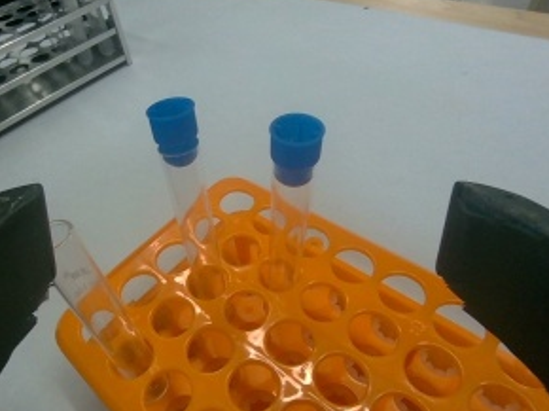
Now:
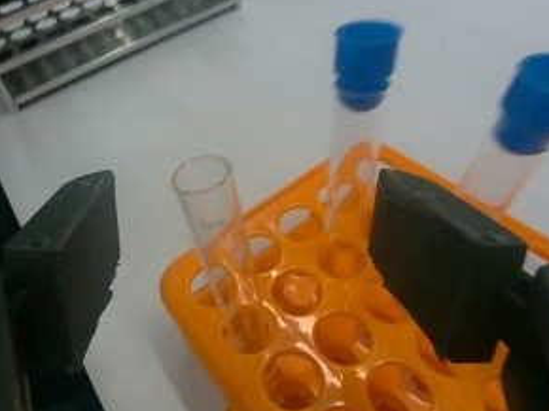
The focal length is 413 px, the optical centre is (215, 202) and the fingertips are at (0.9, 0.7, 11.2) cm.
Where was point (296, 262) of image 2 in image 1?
[172, 291]
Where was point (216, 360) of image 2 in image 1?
[105, 391]
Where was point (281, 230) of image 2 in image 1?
[162, 265]
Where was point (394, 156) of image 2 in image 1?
[247, 185]
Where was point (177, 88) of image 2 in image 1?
[76, 144]
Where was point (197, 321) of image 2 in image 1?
[89, 360]
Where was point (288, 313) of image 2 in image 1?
[167, 337]
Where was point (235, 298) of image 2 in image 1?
[117, 334]
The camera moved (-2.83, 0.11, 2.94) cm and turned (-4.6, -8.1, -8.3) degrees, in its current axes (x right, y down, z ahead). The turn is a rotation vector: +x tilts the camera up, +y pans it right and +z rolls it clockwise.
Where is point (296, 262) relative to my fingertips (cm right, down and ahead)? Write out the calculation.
Match in image 1: (172, 291)
Lens distortion: small
Corrected for the turn = (172, 291) rotated by (4.6, 8.1, 8.3) degrees = (221, 254)
Shift in x = 221 − 296 = -75 px
Pixels from centre = 221 − 215 = 6 px
Depth = (focal length × move right − pixels from centre × move ahead) / shift = (413 × (-2.83) − 6 × 2.94) / (-75) = (-1168.79 − 17.64) / (-75) = -1186.43 / (-75) = 15.8 cm
Right of the camera = (x − centre x) × depth / focal length = (296 − 215) × 15.8 / 413 = 3.1 cm
Down from the camera = (y − centre y) × depth / focal length = (262 − 202) × 15.8 / 413 = 2.3 cm
Offset = (right, down, depth) − fingertips = (3.1, 2.3, 15.8) − (0.9, 0.7, 11.2) = (2.2, 1.6, 4.6) cm
Between the fingers? no
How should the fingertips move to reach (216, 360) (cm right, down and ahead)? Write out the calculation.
Match in image 1: (105, 391)
Lens distortion: small
Corrected for the turn = (105, 391) rotated by (4.6, 8.1, 8.3) degrees = (146, 335)
Shift in x = 146 − 216 = -70 px
Pixels from centre = 146 − 215 = -69 px
Depth = (focal length × move right − pixels from centre × move ahead) / shift = (413 × (-2.83) − (-69) × 2.94) / (-70) = (-1168.79 − (-202.86)) / (-70) = -965.93 / (-70) = 13.8 cm
Right of the camera = (x − centre x) × depth / focal length = (216 − 215) × 13.8 / 413 = 0.0 cm
Down from the camera = (y − centre y) × depth / focal length = (360 − 202) × 13.8 / 413 = 5.3 cm
Offset = (right, down, depth) − fingertips = (0.0, 5.3, 13.8) − (0.9, 0.7, 11.2) = (-0.9, 4.6, 2.6) cm
Between the fingers? no
